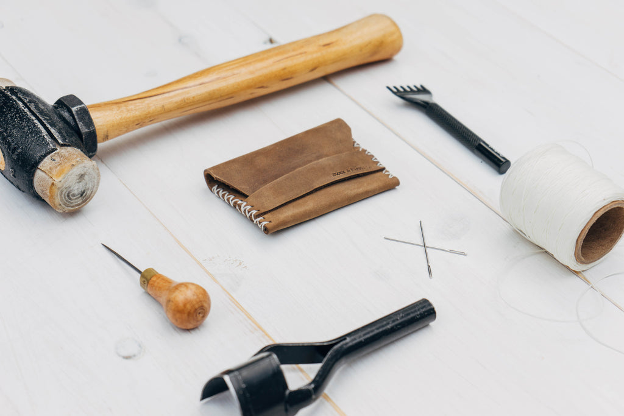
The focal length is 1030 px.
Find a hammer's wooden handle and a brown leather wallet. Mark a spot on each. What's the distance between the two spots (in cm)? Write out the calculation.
Hammer's wooden handle: pixel (251, 77), depth ≈ 61.0 cm
Brown leather wallet: pixel (301, 176), depth ≈ 56.6 cm
Difference in the image plane ≈ 6.7 cm
Depth difference = 61.0 − 56.6 = 4.4 cm
Total distance = √(difference in the image plane² + depth difference²) = √(6.7² + 4.4²) = 8.0 cm
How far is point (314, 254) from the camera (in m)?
0.547
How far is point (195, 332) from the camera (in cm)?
50.9
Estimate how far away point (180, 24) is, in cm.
69.1
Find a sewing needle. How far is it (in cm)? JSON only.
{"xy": [429, 247], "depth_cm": 55.1}
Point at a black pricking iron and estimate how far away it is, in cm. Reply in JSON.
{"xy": [451, 125], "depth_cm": 61.6}
